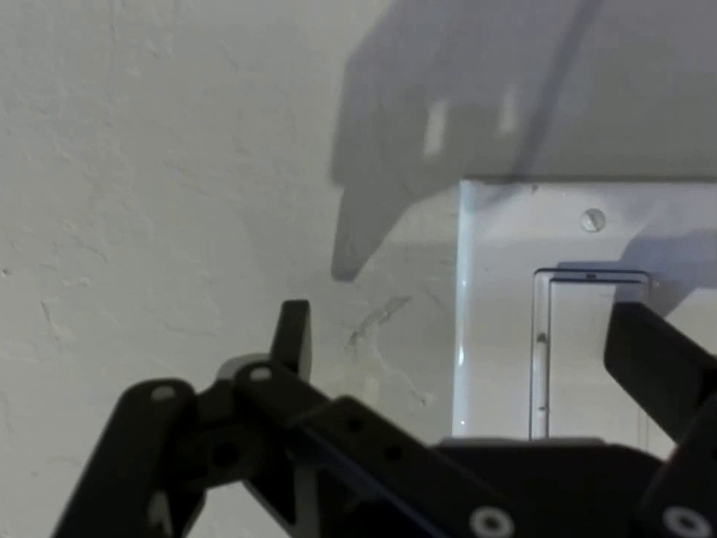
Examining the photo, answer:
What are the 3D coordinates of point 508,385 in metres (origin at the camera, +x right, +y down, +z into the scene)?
(0.045, 0.035, 0.165)

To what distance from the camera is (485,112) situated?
0.175 m

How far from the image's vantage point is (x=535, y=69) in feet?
0.566

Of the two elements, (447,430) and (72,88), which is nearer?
(447,430)

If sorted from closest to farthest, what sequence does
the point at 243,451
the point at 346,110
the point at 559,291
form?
the point at 243,451
the point at 559,291
the point at 346,110

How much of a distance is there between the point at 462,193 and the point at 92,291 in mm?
132

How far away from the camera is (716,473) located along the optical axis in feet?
0.262

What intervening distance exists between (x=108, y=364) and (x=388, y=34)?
0.147 meters

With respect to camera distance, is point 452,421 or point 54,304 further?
point 54,304

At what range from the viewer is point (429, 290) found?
0.578 ft

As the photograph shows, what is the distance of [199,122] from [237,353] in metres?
0.080

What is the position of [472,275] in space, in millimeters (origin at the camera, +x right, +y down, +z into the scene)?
(35, 2, 168)

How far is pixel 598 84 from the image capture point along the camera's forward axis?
0.170 m

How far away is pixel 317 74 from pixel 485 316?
9.6 cm

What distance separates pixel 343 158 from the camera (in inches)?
7.13

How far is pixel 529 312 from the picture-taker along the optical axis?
0.538ft

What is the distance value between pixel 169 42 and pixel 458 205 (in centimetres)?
11.5

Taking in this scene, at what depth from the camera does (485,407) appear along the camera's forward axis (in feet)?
0.545

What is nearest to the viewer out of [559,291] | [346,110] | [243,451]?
[243,451]

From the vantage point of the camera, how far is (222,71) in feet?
0.616

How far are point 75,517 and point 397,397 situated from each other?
11.2 cm

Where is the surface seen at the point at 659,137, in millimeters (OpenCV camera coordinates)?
(92, -40, 167)

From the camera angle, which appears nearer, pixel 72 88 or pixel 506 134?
pixel 506 134
